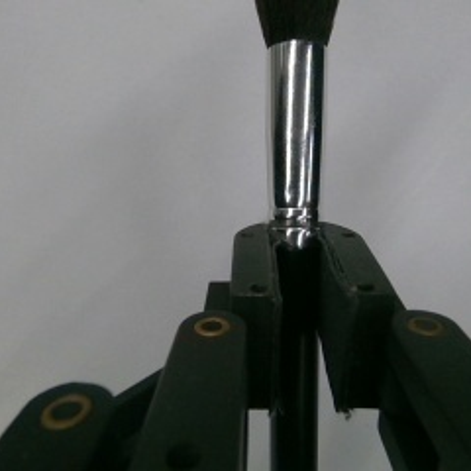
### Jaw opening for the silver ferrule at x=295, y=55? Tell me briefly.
About 1.0 cm across.

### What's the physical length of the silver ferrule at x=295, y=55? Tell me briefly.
Looks like 3.5 cm.

